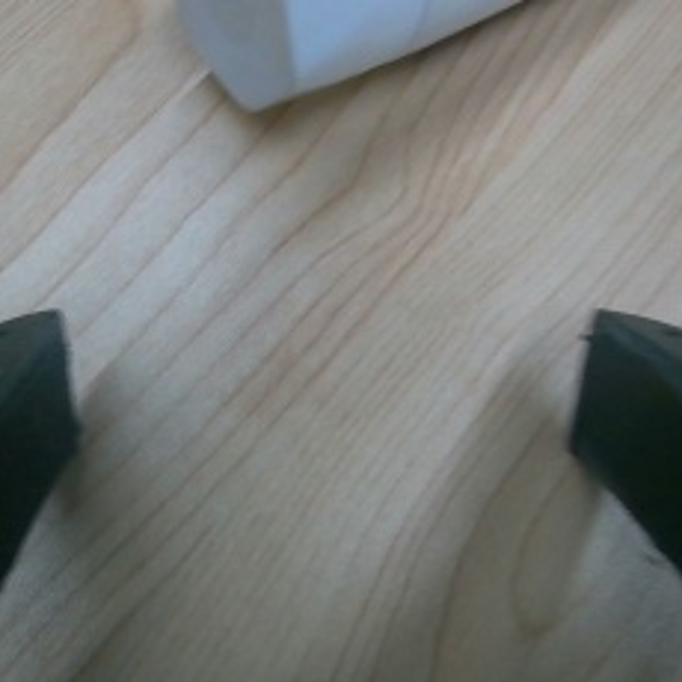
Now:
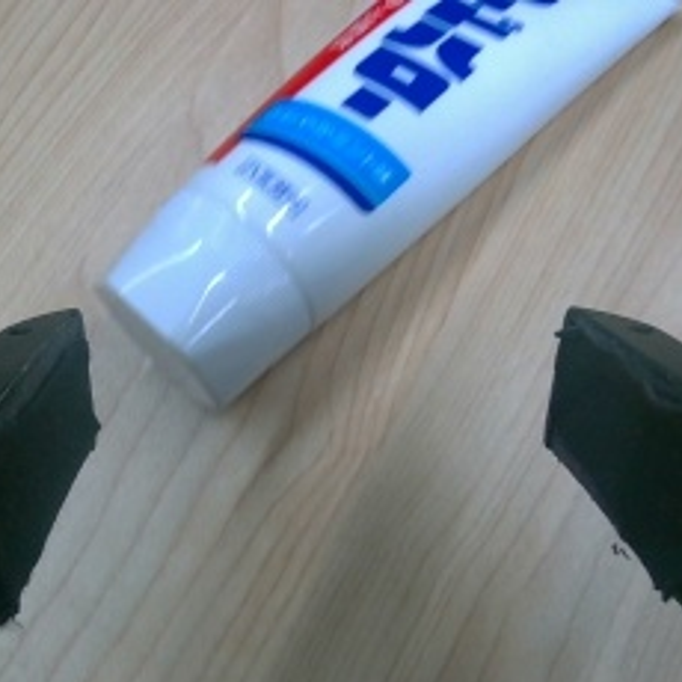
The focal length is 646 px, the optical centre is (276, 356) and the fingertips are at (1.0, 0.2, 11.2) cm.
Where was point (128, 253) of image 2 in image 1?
out of view
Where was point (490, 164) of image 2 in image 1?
out of view
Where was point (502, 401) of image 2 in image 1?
[615, 190]
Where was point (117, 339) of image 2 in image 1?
[163, 56]
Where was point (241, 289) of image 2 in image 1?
out of view
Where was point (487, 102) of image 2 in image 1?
out of view
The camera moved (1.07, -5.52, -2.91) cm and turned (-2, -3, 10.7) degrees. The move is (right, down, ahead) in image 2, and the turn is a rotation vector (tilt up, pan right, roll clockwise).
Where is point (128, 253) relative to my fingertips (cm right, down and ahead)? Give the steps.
Match in image 1: out of view, so can't triangulate
Estimated depth ≈ 12.7 cm
Right of the camera = (x − centre x) × depth ÷ focal length = (128 − 276) × 12.7 ÷ 646 = -2.9 cm
Down from the camera = (y − centre y) × depth ÷ focal length = (253 − 356) × 12.7 ÷ 646 = -2.0 cm
From the fingertips = (right, down, depth) − fingertips = (-2.9, -2.0, 12.7) − (1.0, 0.2, 11.2) = (-3.9, -2.2, 1.5) cm
Between the fingers? no
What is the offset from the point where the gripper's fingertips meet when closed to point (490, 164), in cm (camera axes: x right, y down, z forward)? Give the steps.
Match in image 1: out of view, so can't triangulate
Estimated depth ≈ 14.1 cm
Right of the camera = (x − centre x) × depth ÷ focal length = (490 − 276) × 14.1 ÷ 646 = 4.7 cm
Down from the camera = (y − centre y) × depth ÷ focal length = (164 − 356) × 14.1 ÷ 646 = -4.2 cm
From the fingertips = (right, down, depth) − fingertips = (4.7, -4.2, 14.1) − (1.0, 0.2, 11.2) = (3.7, -4.4, 2.9) cm
Between the fingers? no
